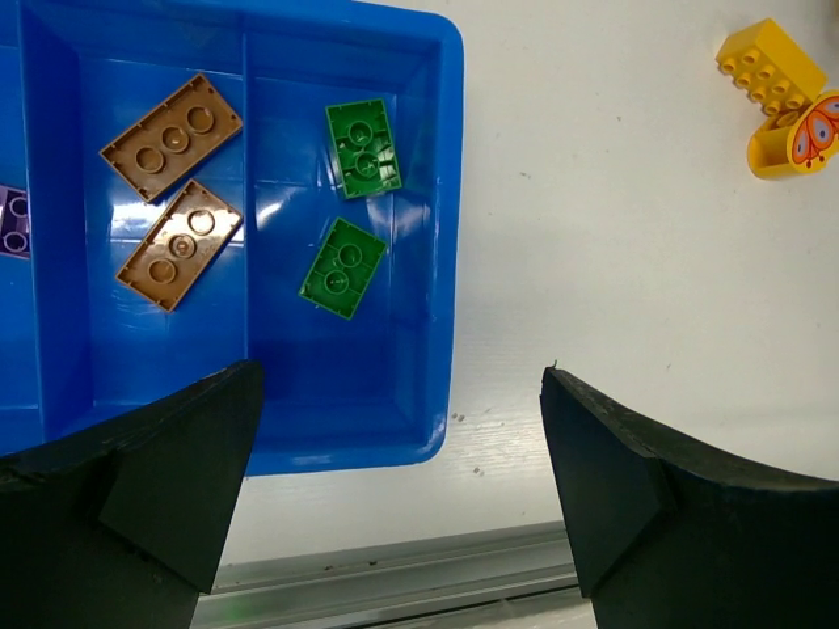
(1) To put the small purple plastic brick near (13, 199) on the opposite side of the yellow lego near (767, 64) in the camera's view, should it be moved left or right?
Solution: right
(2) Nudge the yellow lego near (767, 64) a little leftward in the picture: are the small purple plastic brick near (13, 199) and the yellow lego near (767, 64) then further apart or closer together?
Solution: closer together
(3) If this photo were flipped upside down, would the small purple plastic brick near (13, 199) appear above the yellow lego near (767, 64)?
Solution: yes
